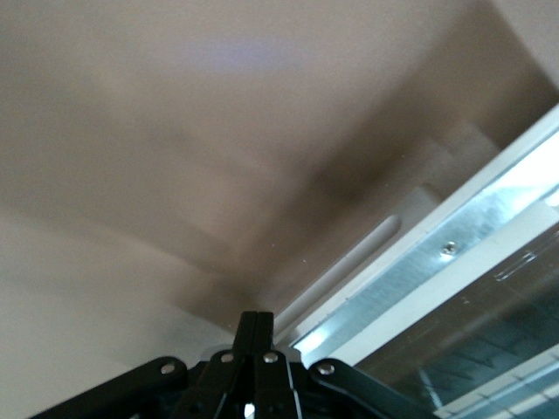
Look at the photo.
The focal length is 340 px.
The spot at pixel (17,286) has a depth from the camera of 19.4 cm.
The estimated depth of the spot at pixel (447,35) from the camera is 13.7 cm.
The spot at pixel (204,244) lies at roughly 18.6 cm from the camera.
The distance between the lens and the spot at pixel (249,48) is 13.6 cm.
